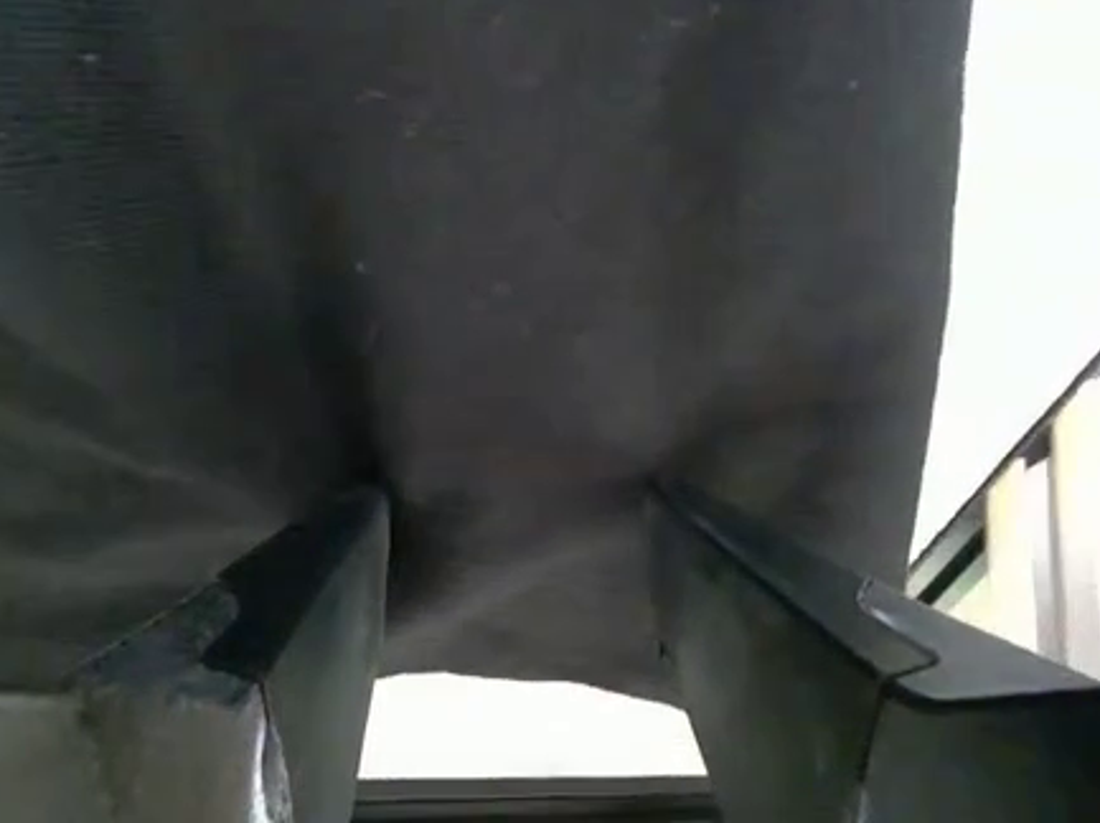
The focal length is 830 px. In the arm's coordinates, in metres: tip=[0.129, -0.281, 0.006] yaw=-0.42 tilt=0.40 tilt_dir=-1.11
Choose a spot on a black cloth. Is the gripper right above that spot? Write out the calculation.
Black cloth: at (163, 222)
Where the gripper would land: (506, 511)
Error right in the image ≈ -0.037 m
Error up in the image ≈ 0.043 m
Image right, in the arm's axes = (cos(yaw), sin(yaw)) = (cos(-0.42), sin(-0.42)) = (0.913, -0.408)
Image up, in the arm's axes = (-sin(yaw), cos(yaw)) = (0.408, 0.913)
Move = error right * image right + error up * image up = -0.037 * (0.913, -0.408) + 0.043 * (0.408, 0.913) = (-0.016, 0.054) m
Target = tip + move = (0.129, -0.281) + (-0.016, 0.054) = (0.113, -0.227) m
Length of the move = sqrt((-0.016)^2 + 0.054^2) = 0.056 m
Lined up (within 0.02 m)? 0.056 >= 0.02, so no
